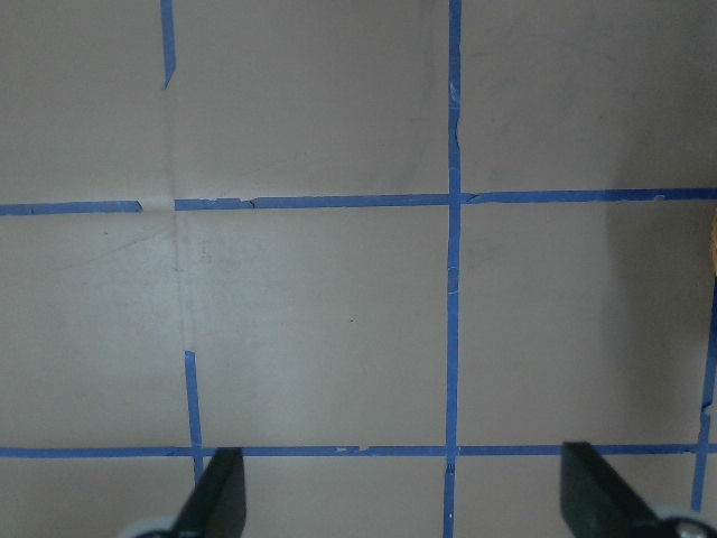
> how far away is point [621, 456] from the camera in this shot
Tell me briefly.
Its depth is about 49.3 centimeters.
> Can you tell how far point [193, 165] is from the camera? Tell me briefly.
46.0 centimeters.
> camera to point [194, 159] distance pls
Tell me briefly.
It's about 45.9 centimeters away.
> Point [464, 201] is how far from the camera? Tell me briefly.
45.7 centimeters, roughly.
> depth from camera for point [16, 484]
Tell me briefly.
51.9 centimeters, roughly.
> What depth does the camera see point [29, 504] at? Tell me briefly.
About 52.2 centimeters from the camera.
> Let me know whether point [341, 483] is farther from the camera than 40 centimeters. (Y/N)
Y
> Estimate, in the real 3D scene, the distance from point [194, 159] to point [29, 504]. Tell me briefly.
They're about 38.9 centimeters apart.
